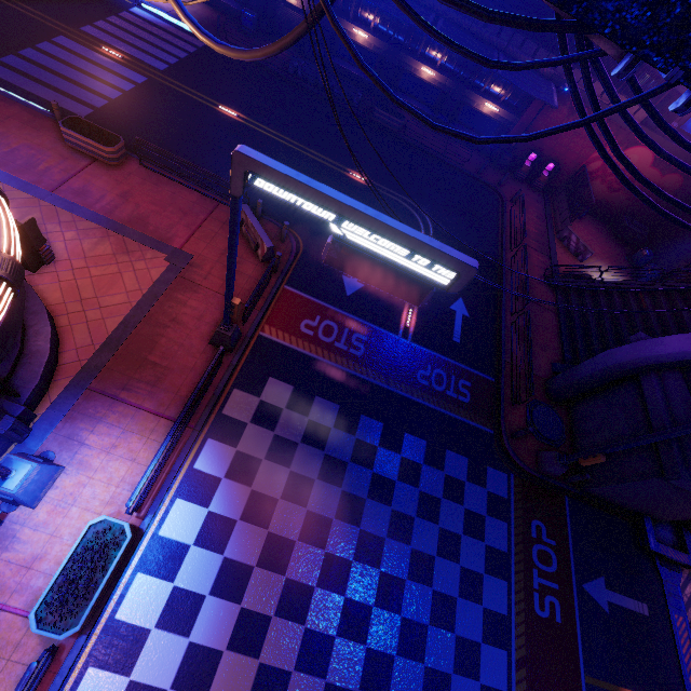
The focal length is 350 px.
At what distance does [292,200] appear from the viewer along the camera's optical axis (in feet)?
22.9

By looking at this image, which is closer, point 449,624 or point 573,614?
point 449,624

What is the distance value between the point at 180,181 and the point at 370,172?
36.1 feet

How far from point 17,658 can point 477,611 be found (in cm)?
1182

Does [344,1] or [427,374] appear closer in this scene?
[427,374]

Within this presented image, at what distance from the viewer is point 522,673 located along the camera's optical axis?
10.5m

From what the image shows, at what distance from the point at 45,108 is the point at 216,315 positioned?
12747 millimetres

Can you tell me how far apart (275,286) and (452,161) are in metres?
18.2

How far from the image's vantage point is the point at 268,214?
16.4 meters

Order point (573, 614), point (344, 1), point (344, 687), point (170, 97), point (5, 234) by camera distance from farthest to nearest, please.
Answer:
point (344, 1) → point (170, 97) → point (573, 614) → point (344, 687) → point (5, 234)

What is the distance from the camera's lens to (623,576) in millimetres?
13180

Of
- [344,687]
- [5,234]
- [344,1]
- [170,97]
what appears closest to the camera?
[5,234]

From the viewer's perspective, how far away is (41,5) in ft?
60.6

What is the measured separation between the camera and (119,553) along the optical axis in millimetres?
8031

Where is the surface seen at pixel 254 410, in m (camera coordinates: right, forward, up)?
(-3.09, 11.69, -2.21)

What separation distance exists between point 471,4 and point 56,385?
1290 centimetres

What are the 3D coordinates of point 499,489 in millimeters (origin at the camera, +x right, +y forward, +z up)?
(5900, 13250, -5528)

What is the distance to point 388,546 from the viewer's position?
10969 millimetres

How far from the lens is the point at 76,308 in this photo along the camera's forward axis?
11234 mm

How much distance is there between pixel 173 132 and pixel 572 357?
23221 millimetres

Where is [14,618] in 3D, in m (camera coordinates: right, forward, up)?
(-7.28, 7.60, -6.00)

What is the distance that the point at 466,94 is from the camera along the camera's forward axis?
24.0m

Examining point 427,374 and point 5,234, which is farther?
point 427,374
